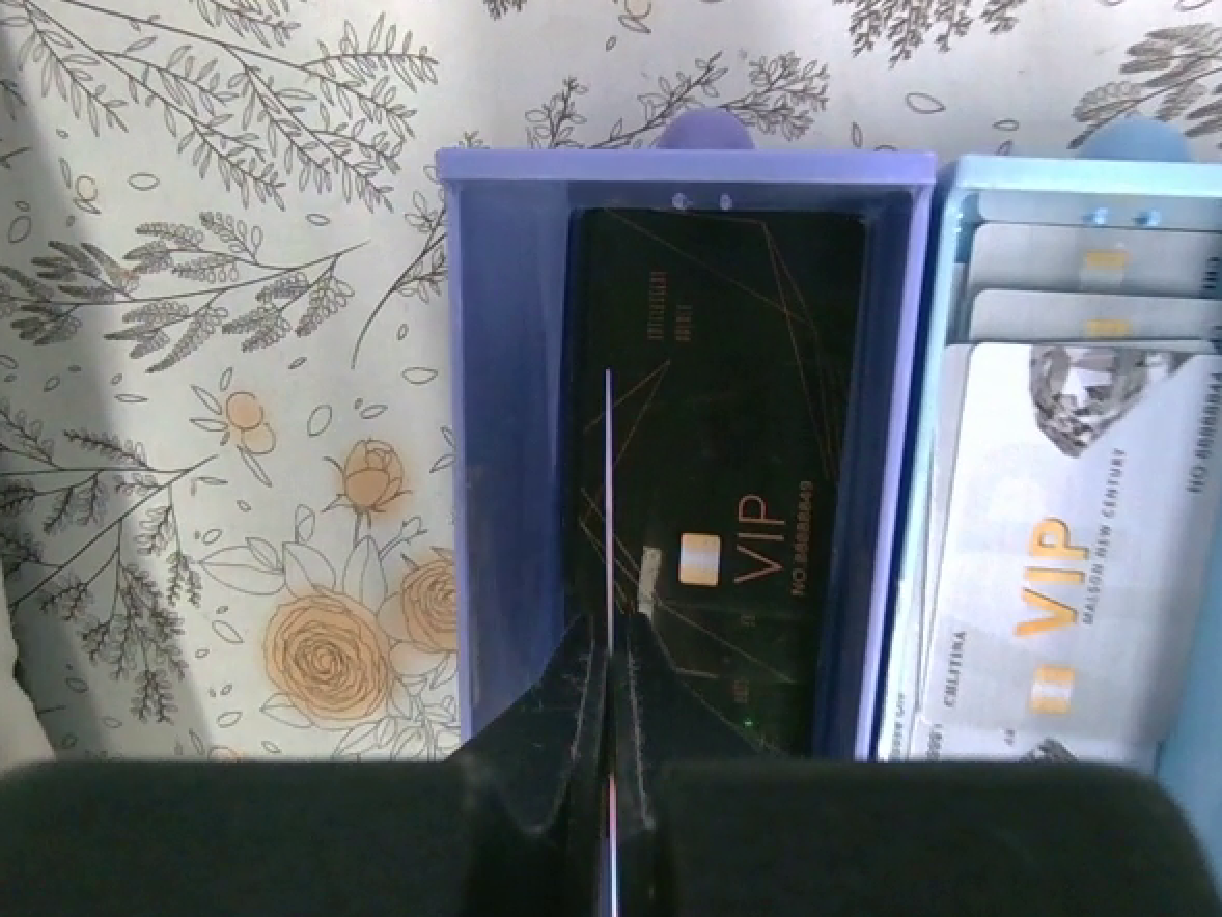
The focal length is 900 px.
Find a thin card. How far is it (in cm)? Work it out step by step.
Location: (1100, 424)
Endpoints: (1048, 732), (1110, 347)
Size in pixels = √((1110 − 1048)² + (732 − 347)²) = 390 px
Real size ≈ 8.5 cm
Distance from the camera = focal length × real size ÷ size in pixels = 900 × 8.5 ÷ 390 = 19.6 cm
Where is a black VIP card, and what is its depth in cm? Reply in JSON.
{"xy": [714, 295], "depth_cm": 18.5}
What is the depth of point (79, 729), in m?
0.271
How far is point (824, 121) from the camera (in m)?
0.193
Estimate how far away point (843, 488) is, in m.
0.187
